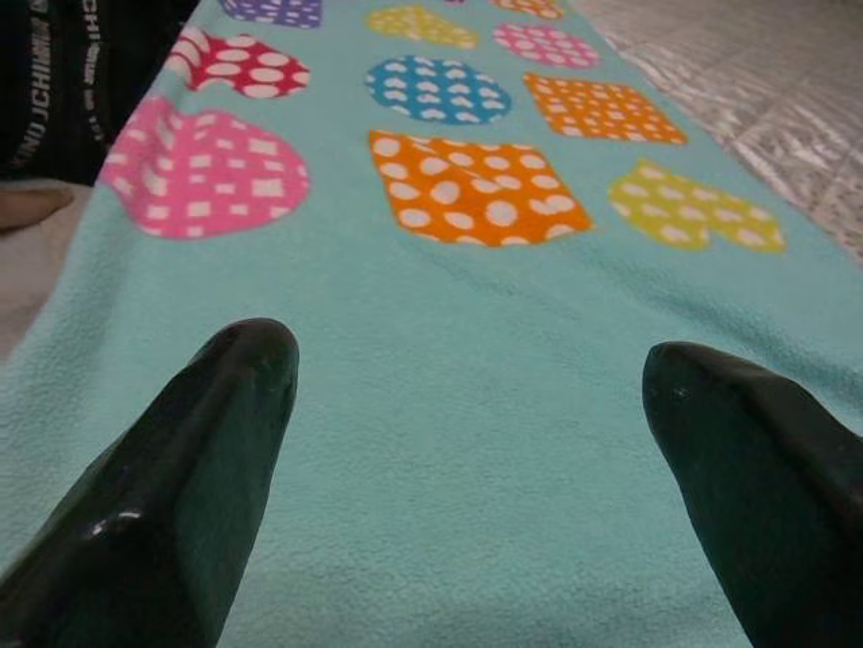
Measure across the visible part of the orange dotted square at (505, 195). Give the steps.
Actual span ≈ 13.3 cm
Edges: (385, 184), (578, 203)
Span in pixels = √((578 − 385)² + (203 − 184)²) = 194 px
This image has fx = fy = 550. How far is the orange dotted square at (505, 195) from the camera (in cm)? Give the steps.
Depth = focal length × actual span ÷ span in pixels = 550 × 13.3 ÷ 194 = 37.7 cm
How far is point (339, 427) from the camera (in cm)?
21.3
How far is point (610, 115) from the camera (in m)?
0.520
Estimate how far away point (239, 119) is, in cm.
37.8
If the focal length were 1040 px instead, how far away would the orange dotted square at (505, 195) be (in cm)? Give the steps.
Depth = focal length × actual span ÷ span in pixels = 1040 × 13.3 ÷ 194 = 71.3 cm
